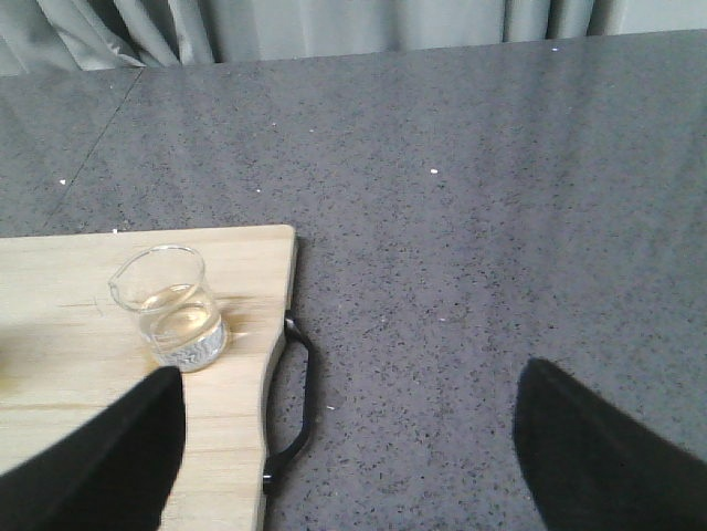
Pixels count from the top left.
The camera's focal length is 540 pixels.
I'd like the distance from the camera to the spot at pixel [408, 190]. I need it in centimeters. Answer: approximately 45.5 cm
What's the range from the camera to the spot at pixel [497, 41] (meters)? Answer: approximately 0.643 m
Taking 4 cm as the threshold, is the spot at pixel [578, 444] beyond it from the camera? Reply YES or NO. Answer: YES
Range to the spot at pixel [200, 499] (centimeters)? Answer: approximately 26.3 cm
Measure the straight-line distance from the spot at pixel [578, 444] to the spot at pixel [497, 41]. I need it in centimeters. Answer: approximately 63.5 cm
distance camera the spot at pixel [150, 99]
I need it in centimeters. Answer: approximately 60.6 cm
